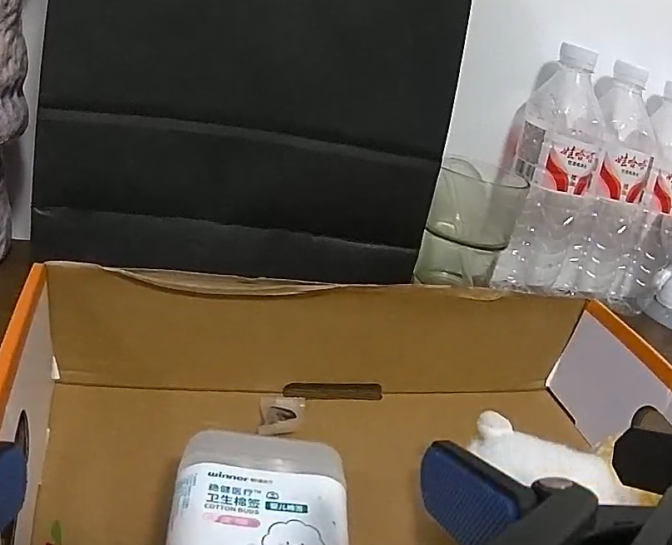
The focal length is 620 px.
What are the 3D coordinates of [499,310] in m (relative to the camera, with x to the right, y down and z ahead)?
(0.098, 0.022, 0.362)

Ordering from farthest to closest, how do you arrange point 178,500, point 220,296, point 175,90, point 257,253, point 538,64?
point 538,64
point 257,253
point 175,90
point 220,296
point 178,500

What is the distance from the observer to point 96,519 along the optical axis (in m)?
0.232

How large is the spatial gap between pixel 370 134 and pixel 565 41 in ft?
0.830

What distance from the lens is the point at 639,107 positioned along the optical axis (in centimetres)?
50.2

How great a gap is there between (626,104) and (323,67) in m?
0.302

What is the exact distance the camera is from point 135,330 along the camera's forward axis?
0.998 feet

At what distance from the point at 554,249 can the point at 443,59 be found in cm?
23.2

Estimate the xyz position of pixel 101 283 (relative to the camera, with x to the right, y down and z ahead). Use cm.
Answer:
(-11.4, 0.5, 28.8)

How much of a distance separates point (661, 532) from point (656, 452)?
0.118m

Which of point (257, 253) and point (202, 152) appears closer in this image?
point (202, 152)

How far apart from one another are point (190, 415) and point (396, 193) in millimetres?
193

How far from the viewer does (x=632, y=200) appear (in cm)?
51.8

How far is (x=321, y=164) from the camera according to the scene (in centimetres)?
38.7

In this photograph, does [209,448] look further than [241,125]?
No

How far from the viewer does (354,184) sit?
0.395 meters

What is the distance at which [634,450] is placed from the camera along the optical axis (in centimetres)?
18.7

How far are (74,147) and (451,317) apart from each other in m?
0.247

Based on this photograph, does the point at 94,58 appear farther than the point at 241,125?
No

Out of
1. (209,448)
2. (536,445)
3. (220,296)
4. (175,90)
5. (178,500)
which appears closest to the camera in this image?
(178,500)

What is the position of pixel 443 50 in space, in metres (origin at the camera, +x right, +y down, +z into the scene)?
(0.070, -0.136, 0.365)

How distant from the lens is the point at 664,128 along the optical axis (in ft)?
1.695

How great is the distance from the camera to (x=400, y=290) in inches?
13.25
